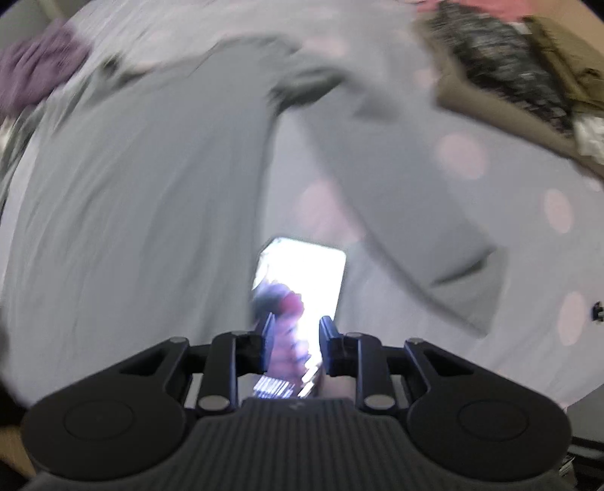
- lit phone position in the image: (302,279)
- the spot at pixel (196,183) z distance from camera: 11.9 in
